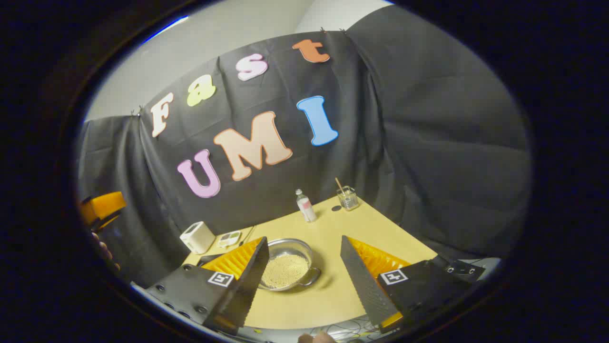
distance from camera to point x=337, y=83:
75.5cm
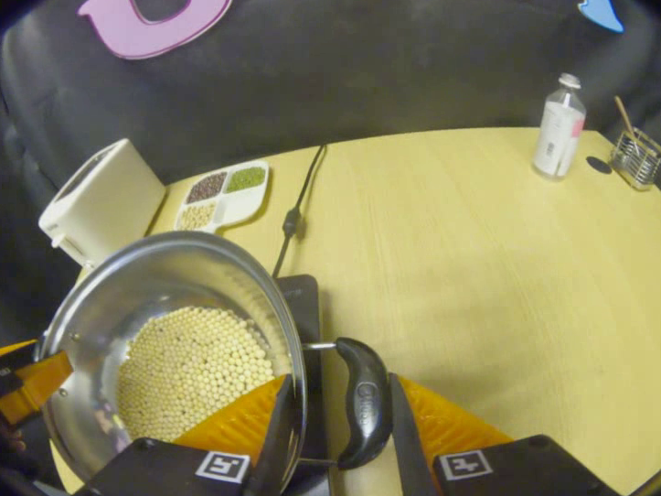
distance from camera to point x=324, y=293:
32.1cm
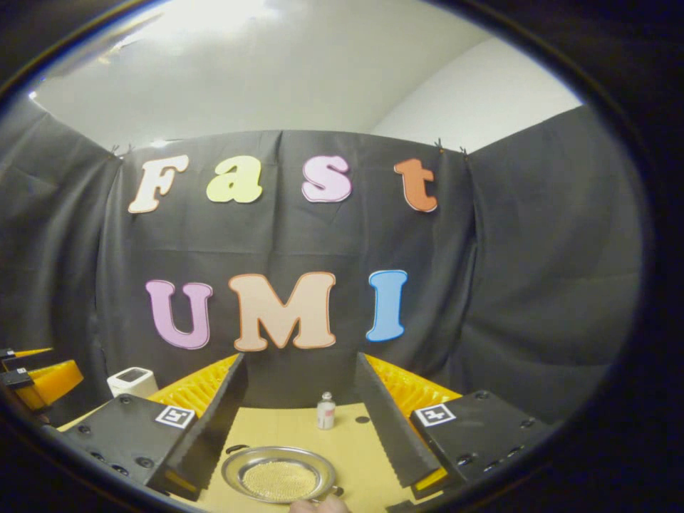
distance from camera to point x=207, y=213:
74.7cm
